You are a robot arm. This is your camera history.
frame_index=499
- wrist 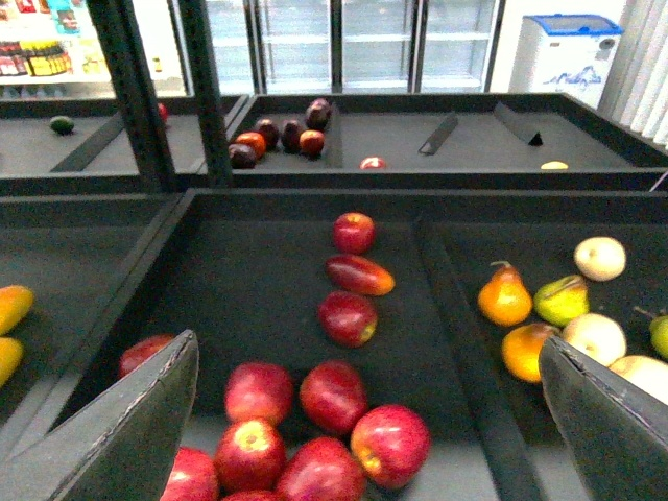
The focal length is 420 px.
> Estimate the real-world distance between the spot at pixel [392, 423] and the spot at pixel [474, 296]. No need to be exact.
roughly 34 cm
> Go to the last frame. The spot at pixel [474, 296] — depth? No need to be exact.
roughly 71 cm
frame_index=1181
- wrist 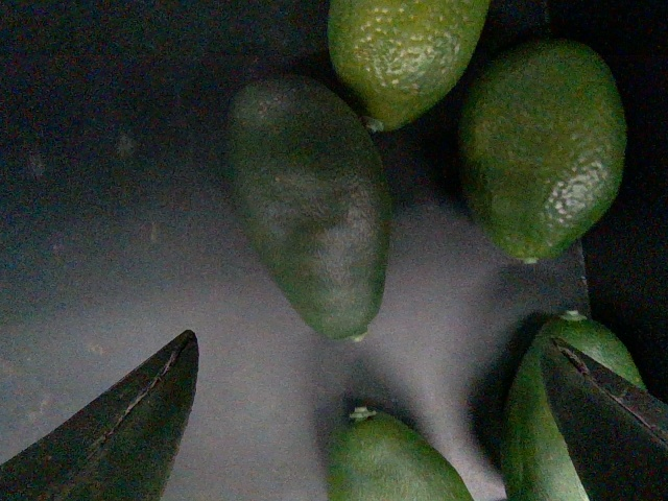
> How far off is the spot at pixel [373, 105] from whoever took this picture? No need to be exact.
roughly 15 cm
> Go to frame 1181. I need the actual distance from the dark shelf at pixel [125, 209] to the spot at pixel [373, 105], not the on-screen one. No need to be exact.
roughly 11 cm
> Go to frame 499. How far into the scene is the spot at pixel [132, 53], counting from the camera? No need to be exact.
roughly 79 cm
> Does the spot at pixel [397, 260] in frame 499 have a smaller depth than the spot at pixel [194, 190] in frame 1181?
no
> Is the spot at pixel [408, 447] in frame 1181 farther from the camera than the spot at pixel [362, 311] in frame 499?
no
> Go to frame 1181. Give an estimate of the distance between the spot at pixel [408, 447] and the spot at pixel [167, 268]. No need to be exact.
roughly 12 cm
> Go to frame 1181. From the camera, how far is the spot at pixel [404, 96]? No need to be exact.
roughly 14 cm
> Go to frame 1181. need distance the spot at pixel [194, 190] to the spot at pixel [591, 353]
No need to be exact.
roughly 17 cm
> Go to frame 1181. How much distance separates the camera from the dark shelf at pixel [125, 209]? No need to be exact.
roughly 18 cm
